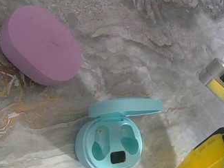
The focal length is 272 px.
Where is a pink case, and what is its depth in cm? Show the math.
Location: (40, 44)
Edges: (9, 17), (72, 77)
Size in the image = √((72 - 9)² + (77 - 17)²) = 87 px
True size ≈ 5.7 cm
Distance from the camera = focal length · true size / size in the image = 272 · 5.7 / 87 = 17.8 cm
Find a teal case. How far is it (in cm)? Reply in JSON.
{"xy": [110, 142], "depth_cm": 20.3}
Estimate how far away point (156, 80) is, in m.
0.29
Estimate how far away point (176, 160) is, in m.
0.27
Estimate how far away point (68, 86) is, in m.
0.21
